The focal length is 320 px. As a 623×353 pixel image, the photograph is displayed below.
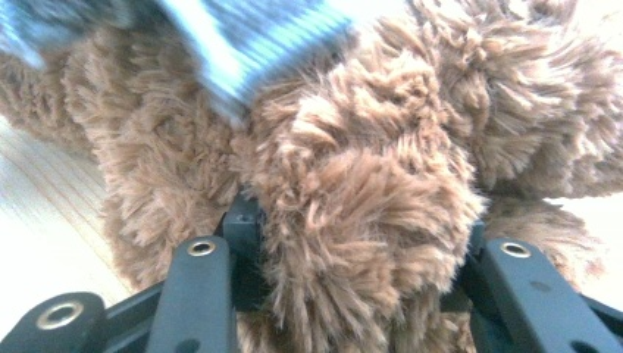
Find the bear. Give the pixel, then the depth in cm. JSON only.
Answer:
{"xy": [353, 169], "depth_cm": 7.2}

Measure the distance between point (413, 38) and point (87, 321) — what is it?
0.287 ft

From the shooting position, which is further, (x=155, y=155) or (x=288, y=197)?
(x=155, y=155)

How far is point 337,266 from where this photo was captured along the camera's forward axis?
0.070 m

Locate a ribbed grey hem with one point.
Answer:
(250, 37)

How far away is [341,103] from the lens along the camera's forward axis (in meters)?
0.075

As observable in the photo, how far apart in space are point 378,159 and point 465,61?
0.032 m

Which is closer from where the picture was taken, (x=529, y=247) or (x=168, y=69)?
(x=529, y=247)

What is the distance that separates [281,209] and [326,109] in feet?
0.084

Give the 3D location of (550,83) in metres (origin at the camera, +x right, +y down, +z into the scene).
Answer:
(0.057, -0.022, 0.076)

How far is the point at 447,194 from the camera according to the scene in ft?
0.231

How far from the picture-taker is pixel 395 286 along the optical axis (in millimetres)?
70

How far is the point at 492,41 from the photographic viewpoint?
0.075 metres

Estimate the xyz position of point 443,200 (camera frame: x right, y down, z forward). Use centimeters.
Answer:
(2.9, 0.5, 7.1)

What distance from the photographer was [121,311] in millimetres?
61

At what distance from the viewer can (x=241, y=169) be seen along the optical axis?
8.6 cm

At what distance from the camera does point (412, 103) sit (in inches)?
2.89

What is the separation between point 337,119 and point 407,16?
3.1 cm
